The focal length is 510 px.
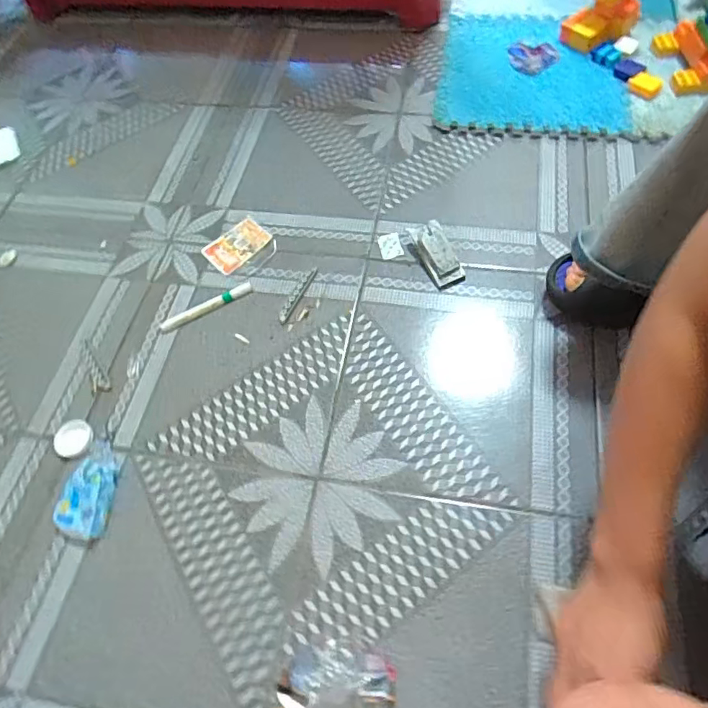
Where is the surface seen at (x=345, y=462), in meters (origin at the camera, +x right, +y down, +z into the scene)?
(-0.006, 0.120, 0.603)

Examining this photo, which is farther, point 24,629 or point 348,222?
point 348,222

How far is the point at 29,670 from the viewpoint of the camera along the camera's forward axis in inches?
21.96

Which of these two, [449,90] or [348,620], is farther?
[449,90]

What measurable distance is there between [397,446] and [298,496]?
122mm

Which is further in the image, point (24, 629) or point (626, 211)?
point (24, 629)

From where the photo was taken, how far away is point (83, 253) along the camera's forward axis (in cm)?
78.7

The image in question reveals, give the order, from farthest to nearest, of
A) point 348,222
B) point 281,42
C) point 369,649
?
point 281,42 → point 348,222 → point 369,649

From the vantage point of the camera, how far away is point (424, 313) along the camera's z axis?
0.67 metres

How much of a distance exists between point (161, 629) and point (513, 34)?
1.02 metres

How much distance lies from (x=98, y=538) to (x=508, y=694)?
1.444 feet

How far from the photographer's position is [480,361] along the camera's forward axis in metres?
0.64

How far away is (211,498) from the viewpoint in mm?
605

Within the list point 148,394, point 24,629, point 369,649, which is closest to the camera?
point 369,649

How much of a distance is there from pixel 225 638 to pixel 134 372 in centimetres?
32.9

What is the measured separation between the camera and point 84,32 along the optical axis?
104.3cm

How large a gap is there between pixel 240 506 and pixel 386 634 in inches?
7.84

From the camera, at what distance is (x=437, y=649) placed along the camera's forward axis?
51.1 centimetres

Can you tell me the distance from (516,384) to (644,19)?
2.352ft

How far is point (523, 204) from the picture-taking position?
723 mm

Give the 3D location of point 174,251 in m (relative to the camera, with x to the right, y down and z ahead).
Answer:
(-0.261, -0.155, 0.768)

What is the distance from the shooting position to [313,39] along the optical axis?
3.219 feet

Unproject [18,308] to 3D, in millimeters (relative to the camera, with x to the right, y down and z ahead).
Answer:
(-463, -68, 752)
